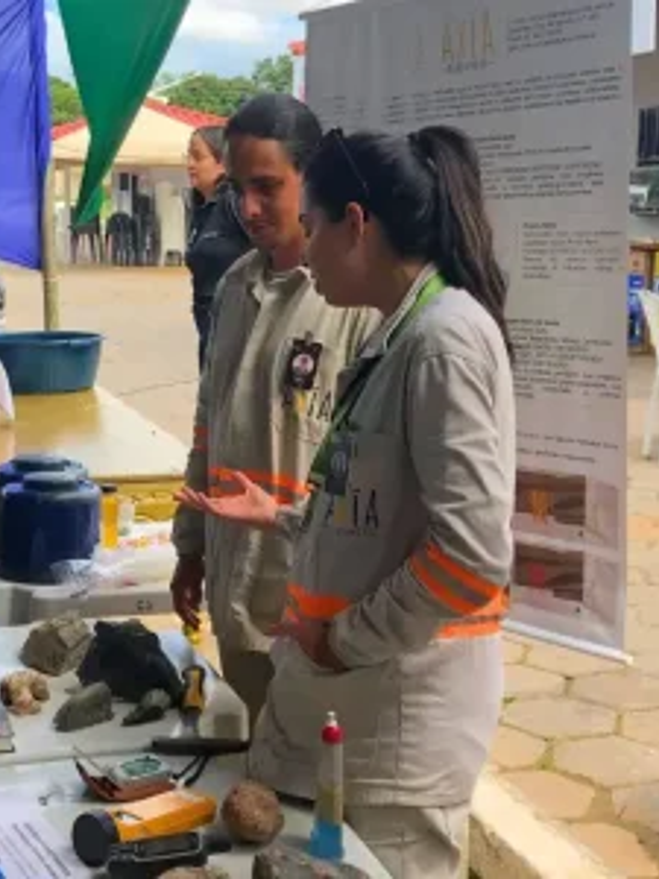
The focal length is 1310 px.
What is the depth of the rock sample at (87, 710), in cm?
197.9
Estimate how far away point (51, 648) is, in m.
2.215
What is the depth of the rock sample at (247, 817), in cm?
159.1
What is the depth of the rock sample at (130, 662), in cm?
207.8
